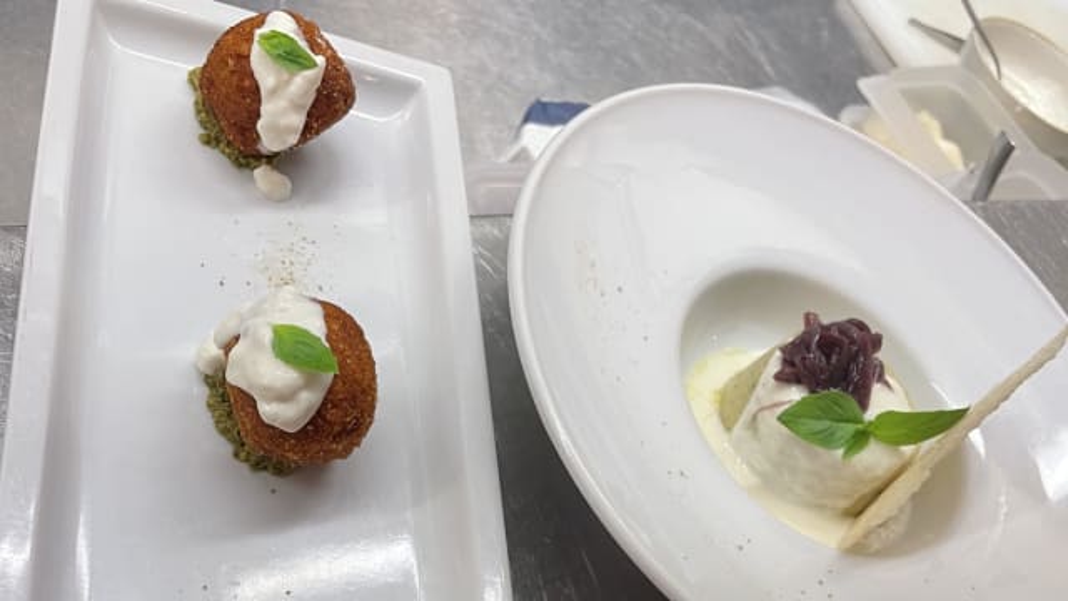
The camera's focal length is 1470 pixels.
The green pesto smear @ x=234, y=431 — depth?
18.6 in.
